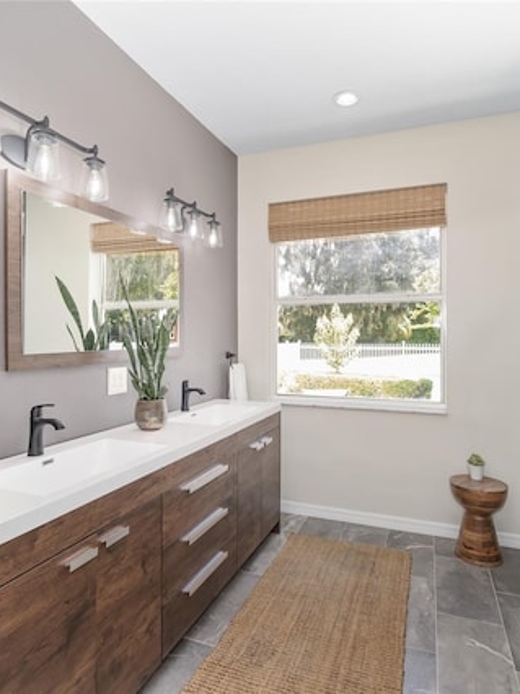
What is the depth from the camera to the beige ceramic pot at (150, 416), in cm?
191.2
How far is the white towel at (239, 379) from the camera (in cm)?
292.6
